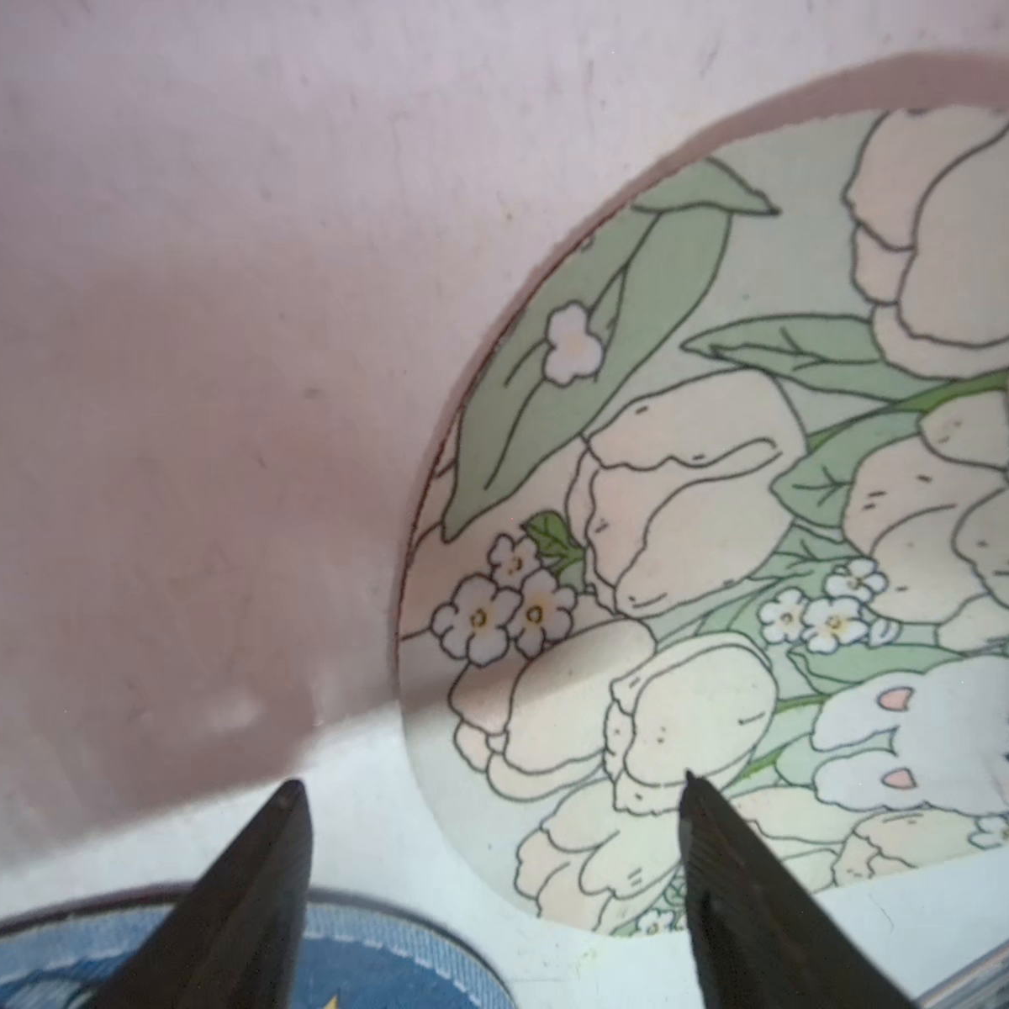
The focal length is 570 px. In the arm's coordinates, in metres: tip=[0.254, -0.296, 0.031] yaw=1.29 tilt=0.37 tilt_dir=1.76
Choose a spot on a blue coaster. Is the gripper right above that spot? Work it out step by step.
Blue coaster: at (372, 961)
Spot straight below the gripper: (456, 741)
Gap right in the picture ≈ -0.019 m
Gap up in the picture ≈ -0.050 m
Picture right, in the arm's axes = (cos(yaw), sin(yaw)) = (cos(1.29), sin(1.29)) = (0.277, 0.961)
Picture up, in the arm's axes = (-sin(yaw), cos(yaw)) = (-0.961, 0.277)
Move = gap right × picture right + gap up × picture up = -0.019 × (0.277, 0.961) + (-0.050) × (-0.961, 0.277) = (0.043, -0.032) m
Goal = tip + move = (0.254, -0.296) + (0.043, -0.032) = (0.297, -0.328) m
Distance to move = √(0.043² + (-0.032)²) = 0.054 m
Lined up (within 0.02 m)? 0.054 ≥ 0.02, so no
